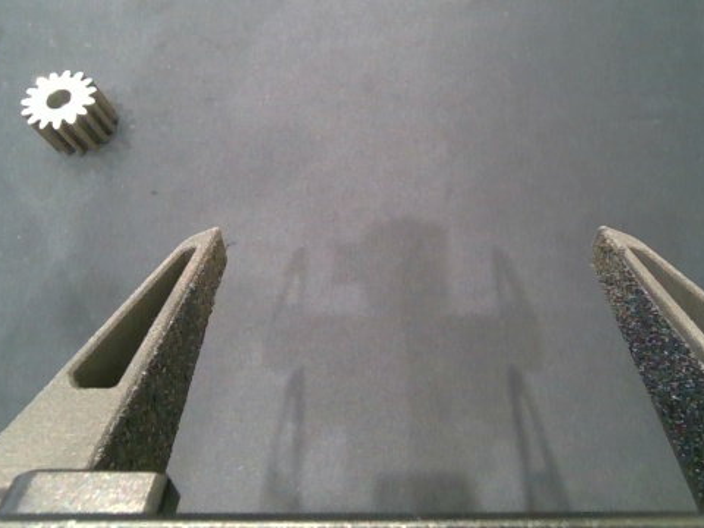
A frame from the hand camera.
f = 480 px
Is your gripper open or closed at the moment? It's open.
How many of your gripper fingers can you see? Two
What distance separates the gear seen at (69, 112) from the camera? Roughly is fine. ~27 cm
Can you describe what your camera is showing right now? A small metallic toothed gear with a hole through its middle sits on a plain grey surface, at the upper left beyond my two gripper fingers.
